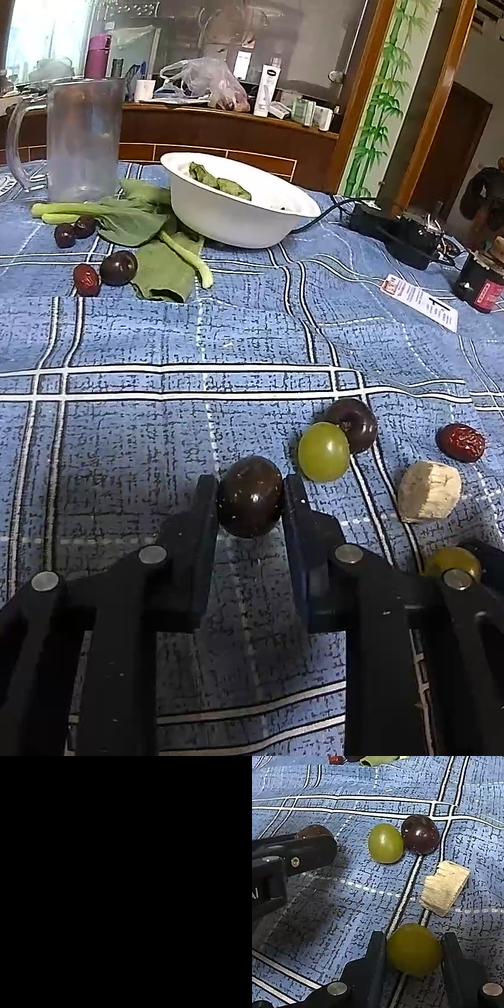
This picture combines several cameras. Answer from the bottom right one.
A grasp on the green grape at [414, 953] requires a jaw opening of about 26 millimetres.
